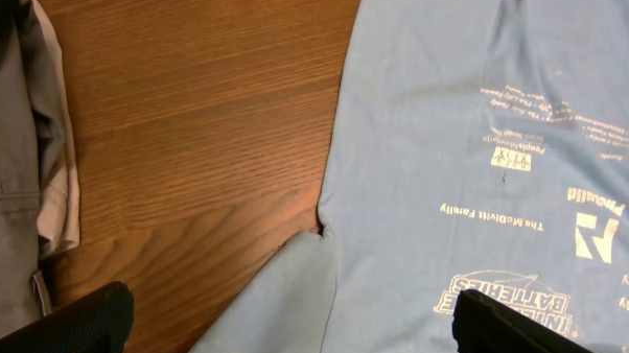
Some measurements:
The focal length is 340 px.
[request] Current distance from fingertips to the cloth @ [474, 197]?
A: 151 mm
B: 267 mm
[reply] B
